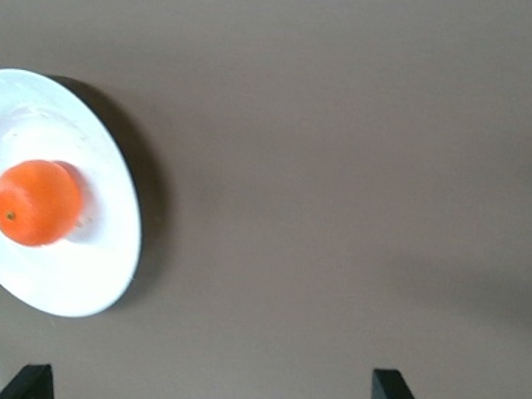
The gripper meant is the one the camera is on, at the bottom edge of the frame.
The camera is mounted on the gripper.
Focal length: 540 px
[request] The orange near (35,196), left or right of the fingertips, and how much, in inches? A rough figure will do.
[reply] left by 6 inches
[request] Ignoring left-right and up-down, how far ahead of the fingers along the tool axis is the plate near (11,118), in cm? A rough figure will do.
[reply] 32 centimeters
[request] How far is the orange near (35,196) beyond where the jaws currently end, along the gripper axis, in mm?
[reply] 278 millimeters
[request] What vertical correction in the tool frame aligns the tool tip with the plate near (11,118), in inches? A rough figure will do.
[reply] up by 3 inches
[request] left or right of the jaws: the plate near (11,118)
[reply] left
